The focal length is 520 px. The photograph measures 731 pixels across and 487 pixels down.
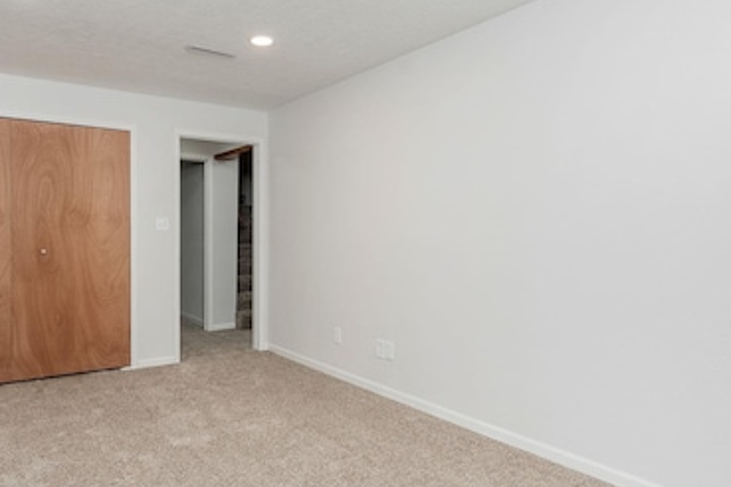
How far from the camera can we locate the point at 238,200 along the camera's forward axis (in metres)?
6.43

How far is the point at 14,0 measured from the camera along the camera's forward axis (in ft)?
7.83

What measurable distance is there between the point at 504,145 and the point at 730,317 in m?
1.28

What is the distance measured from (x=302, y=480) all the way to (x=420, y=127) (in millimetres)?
2225

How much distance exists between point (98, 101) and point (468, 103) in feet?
9.40

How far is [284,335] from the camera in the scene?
477 cm

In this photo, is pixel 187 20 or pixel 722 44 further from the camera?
pixel 187 20

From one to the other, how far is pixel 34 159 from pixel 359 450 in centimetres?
314

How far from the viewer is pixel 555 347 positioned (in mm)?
2781

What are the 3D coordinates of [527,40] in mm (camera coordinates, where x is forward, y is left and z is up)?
(2867, -812, 1056)

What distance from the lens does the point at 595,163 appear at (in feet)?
8.62

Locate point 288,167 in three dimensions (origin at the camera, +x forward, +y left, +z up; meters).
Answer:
(4.68, 0.73, 0.70)

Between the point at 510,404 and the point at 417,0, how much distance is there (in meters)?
2.18

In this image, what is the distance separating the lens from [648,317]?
8.09 feet

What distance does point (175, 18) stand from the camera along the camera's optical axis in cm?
272

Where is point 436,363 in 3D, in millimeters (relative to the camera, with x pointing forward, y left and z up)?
(3374, -414, -747)

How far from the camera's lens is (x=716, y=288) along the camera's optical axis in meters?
2.29

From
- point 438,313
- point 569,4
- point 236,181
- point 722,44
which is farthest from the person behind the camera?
point 236,181

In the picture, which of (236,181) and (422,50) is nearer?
(422,50)

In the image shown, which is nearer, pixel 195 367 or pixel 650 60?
pixel 650 60

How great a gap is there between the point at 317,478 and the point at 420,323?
133 centimetres

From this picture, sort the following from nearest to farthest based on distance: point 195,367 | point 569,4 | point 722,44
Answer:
point 722,44, point 569,4, point 195,367

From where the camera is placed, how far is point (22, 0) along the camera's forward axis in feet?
7.85
